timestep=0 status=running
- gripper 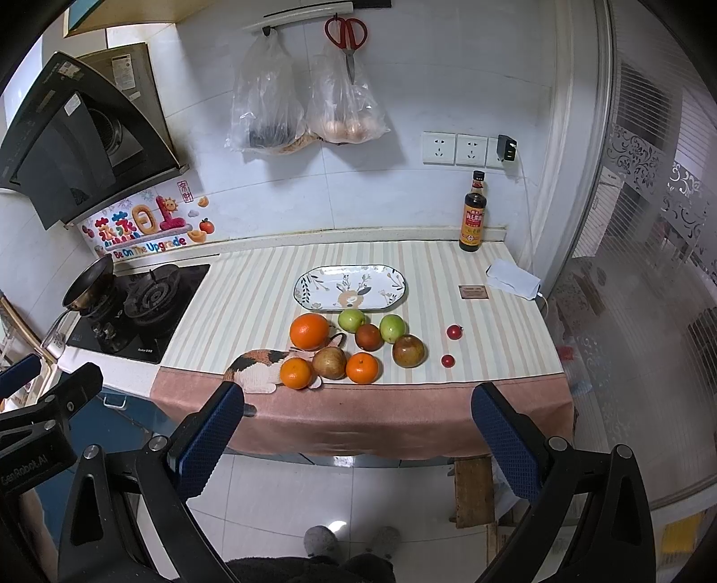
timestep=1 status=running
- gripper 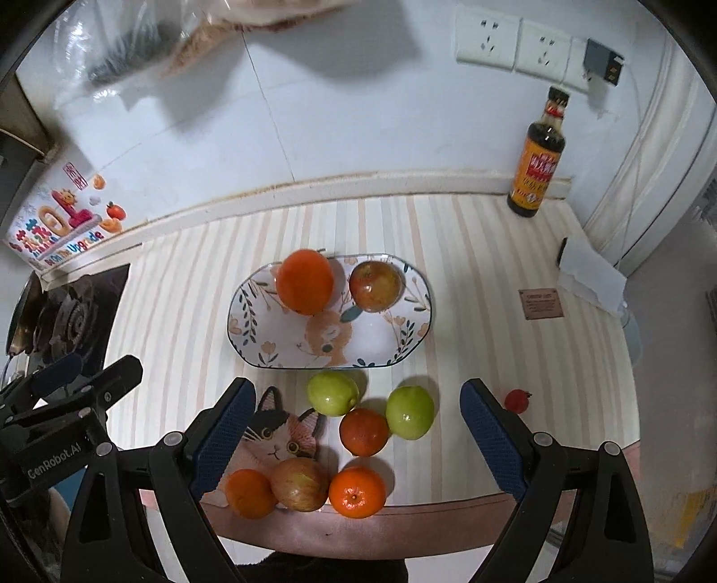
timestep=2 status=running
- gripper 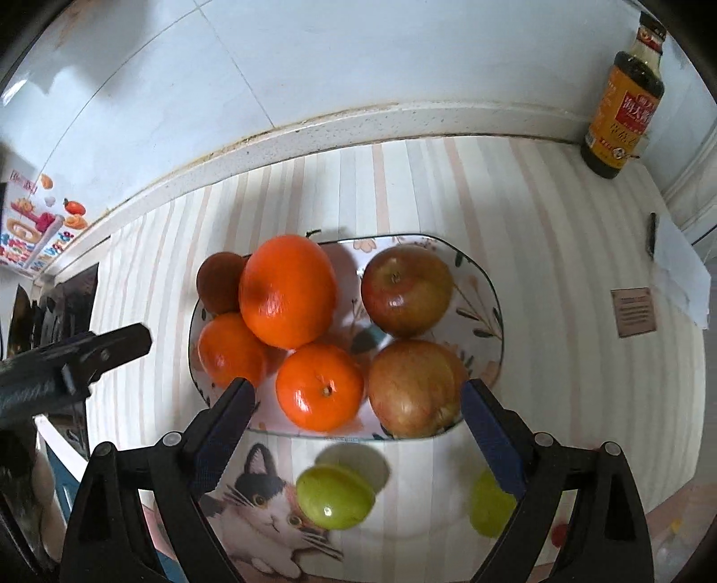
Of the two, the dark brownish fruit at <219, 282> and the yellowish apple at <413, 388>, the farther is the dark brownish fruit.
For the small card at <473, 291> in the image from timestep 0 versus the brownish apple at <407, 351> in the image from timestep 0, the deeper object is the small card.
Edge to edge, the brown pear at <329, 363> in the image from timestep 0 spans 69 millimetres.
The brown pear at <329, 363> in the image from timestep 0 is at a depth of 519 millimetres.
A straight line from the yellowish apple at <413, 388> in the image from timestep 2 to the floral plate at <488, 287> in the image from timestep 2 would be 102 millimetres long.
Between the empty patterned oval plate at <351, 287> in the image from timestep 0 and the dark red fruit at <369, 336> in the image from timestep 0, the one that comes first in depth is the dark red fruit.
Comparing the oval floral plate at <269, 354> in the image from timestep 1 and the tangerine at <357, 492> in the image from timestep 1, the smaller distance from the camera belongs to the tangerine.
